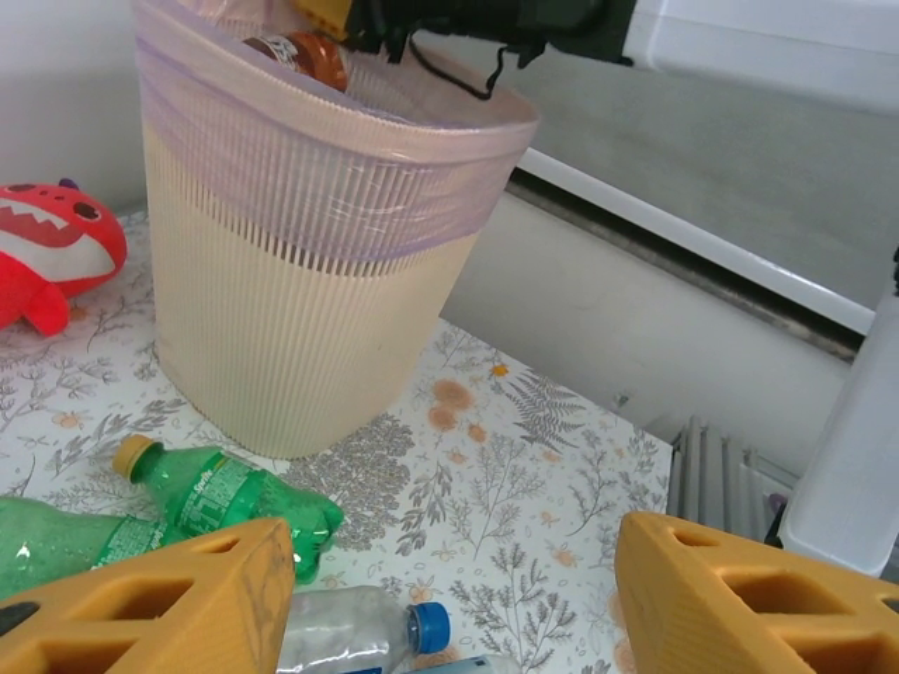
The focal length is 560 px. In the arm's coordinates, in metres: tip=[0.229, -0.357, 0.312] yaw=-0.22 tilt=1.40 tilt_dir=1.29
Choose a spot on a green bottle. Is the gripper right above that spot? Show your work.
Green bottle: at (211, 492)
Going straight down, the gripper lands: below the image
Offset right in the image ≈ -0.084 m
Offset up in the image ≈ 0.175 m
Image right, in the arm's axes = (cos(yaw), sin(yaw)) = (cos(-0.22), sin(-0.22)) = (0.976, -0.218)
Image up, in the arm's axes = (-sin(yaw), cos(yaw)) = (0.218, 0.976)
Move = offset right * image right + offset up * image up = -0.084 * (0.976, -0.218) + 0.175 * (0.218, 0.976) = (-0.044, 0.189) m
New position = tip + move = (0.229, -0.357) + (-0.044, 0.189) = (0.185, -0.168) m
Distance to move = sqrt((-0.044)^2 + 0.189^2) = 0.194 m
Lined up (within 0.02 m)? 0.194 >= 0.02, so no
